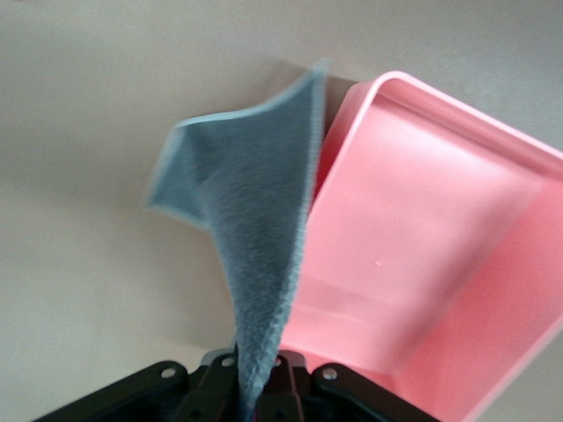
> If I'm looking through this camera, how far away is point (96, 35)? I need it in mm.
About 278 millimeters
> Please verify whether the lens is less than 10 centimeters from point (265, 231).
No
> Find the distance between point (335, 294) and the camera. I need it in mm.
About 386 millimeters
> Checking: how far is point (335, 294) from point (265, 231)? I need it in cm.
About 25 centimeters
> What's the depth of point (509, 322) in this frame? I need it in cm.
About 32 centimeters
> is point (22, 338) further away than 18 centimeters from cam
Yes
